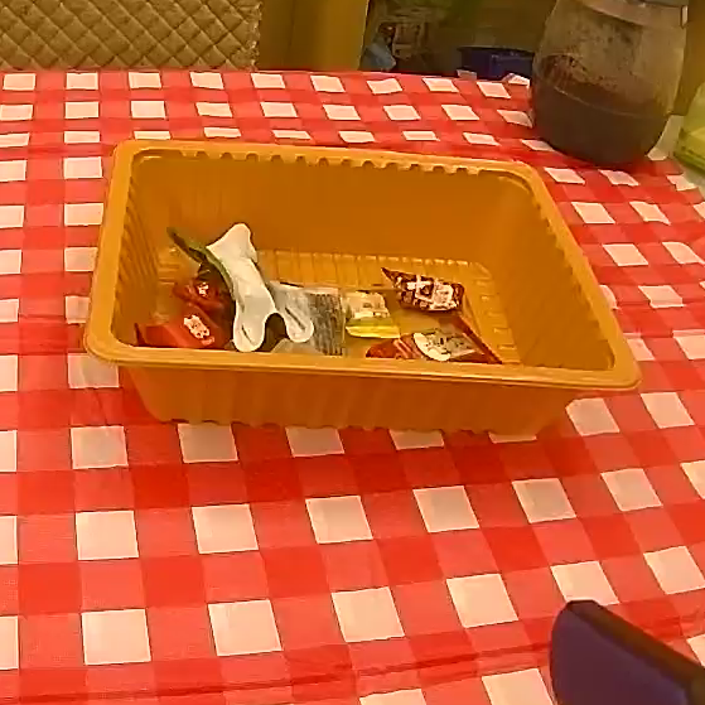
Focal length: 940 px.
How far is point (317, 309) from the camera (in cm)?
52.3
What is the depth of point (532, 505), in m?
0.459
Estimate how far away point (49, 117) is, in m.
0.728
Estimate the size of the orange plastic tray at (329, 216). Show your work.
Physical span ~ 27.3 cm
Edge pixels: (94, 277), (605, 299)
Apparent span = sqrt((605 - 94)**2 + (299 - 277)**2) = 511 px
